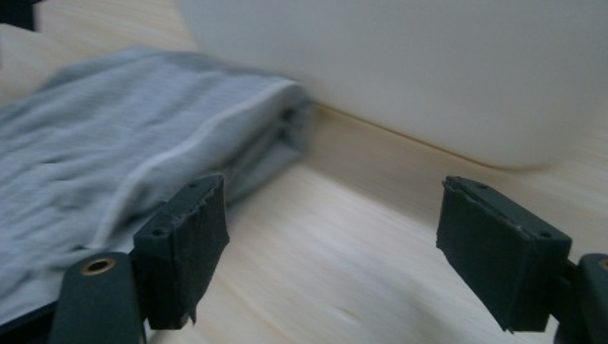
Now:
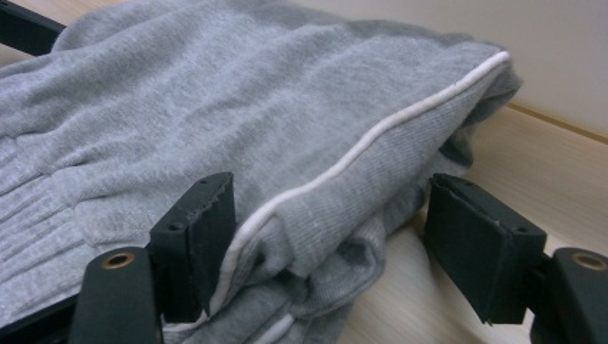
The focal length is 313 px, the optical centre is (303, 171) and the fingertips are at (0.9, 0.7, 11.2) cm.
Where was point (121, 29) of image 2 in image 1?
[86, 76]
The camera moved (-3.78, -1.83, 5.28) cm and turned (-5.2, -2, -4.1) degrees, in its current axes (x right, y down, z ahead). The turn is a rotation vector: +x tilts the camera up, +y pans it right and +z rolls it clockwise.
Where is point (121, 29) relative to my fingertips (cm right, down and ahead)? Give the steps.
Same point in image 1: (86, 76)
Lens distortion: small, but the point shifts too little to triangulate reliably
Estimated depth: about 15.3 cm
Right of the camera = (x - centre x) * depth / focal length = (121 - 303) * 15.3 / 313 = -8.9 cm
Down from the camera = (y - centre y) * depth / focal length = (29 - 171) * 15.3 / 313 = -6.9 cm
Offset = (right, down, depth) - fingertips = (-8.9, -6.9, 15.3) - (0.9, 0.7, 11.2) = (-9.8, -7.6, 4.1) cm
If I closed now, would that point be between the fingertips? no
